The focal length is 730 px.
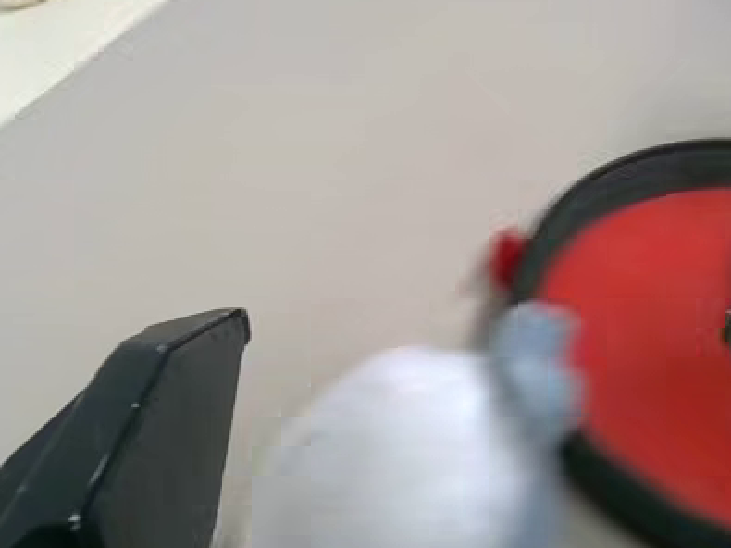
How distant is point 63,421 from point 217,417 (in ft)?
0.080

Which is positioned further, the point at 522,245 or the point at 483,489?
the point at 522,245

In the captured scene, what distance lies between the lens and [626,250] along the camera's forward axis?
0.263 metres

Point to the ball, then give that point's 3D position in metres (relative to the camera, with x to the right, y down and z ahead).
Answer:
(391, 482), at (0.005, 0.042, 0.146)

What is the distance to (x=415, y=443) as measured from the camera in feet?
0.492

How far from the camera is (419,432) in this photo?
0.495 feet

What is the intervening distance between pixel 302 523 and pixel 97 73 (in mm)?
392

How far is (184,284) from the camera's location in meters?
0.302

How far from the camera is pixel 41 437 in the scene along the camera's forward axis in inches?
2.72

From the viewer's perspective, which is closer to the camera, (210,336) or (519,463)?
(210,336)

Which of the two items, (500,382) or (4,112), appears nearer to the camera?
(500,382)

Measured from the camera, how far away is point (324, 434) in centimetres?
16.1

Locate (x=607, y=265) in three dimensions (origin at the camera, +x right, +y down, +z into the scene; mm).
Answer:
(88, -3, 259)

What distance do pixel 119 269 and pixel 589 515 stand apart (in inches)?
8.46

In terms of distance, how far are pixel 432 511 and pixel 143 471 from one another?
0.084 meters

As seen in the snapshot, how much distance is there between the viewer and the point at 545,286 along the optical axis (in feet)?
0.835

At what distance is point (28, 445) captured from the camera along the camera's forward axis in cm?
6.9

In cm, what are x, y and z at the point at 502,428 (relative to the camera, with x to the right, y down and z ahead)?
(2.9, 3.2, 15.1)
